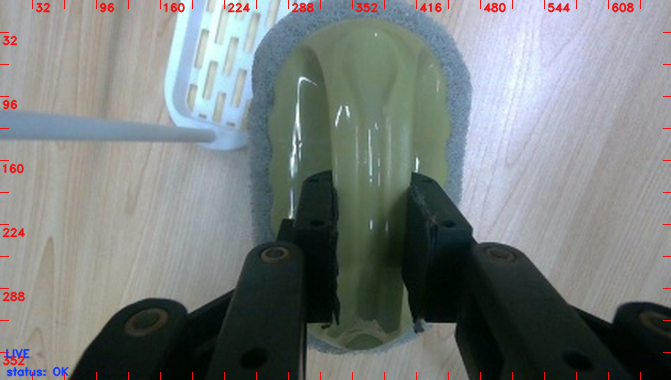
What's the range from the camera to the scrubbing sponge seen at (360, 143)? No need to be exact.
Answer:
9 cm
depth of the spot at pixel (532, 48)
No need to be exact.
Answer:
19 cm
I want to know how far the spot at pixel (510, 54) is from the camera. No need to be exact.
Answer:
19 cm
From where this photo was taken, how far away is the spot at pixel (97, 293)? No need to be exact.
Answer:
24 cm
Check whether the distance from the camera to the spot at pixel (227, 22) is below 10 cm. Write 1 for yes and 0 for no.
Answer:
0
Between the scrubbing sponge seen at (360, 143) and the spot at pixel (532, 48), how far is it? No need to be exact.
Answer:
16 cm
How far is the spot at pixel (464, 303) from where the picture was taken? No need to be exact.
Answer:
8 cm
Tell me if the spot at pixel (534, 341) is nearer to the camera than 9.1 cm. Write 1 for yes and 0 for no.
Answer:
1
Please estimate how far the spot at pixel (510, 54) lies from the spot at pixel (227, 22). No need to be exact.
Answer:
17 cm
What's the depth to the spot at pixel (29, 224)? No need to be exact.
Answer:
24 cm
